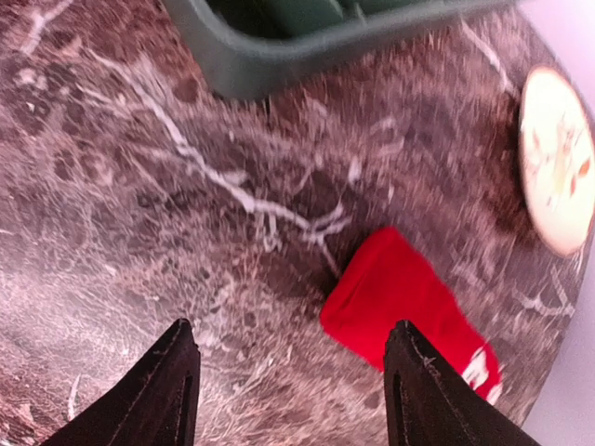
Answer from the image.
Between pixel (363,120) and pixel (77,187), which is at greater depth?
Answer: Pixel (363,120)
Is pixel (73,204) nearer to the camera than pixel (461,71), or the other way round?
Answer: Pixel (73,204)
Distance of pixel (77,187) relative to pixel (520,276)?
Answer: 37 cm
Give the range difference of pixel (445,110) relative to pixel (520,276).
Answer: -3 cm
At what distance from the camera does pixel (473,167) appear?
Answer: 23 cm
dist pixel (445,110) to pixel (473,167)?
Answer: 5 cm
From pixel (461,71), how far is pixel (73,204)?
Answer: 31 cm
